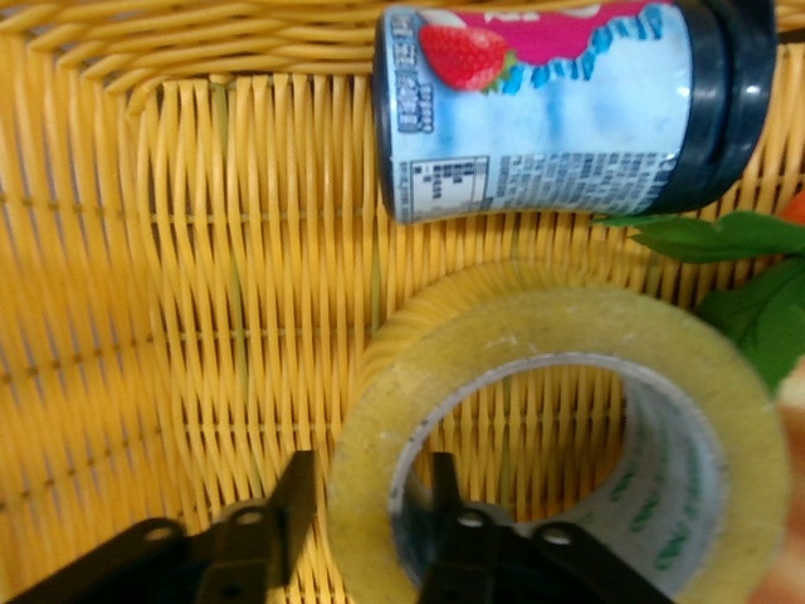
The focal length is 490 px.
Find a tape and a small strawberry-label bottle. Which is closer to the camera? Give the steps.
Tape: at (688, 508), depth ~ 13.4 cm
Small strawberry-label bottle: at (601, 107), depth ~ 9.7 cm
Compare the depths: 9.7 < 13.4
Closer: small strawberry-label bottle
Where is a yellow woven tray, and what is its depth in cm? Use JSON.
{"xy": [205, 261], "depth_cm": 15.4}
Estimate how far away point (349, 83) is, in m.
0.142
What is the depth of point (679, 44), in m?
0.095
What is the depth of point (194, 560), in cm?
10.8
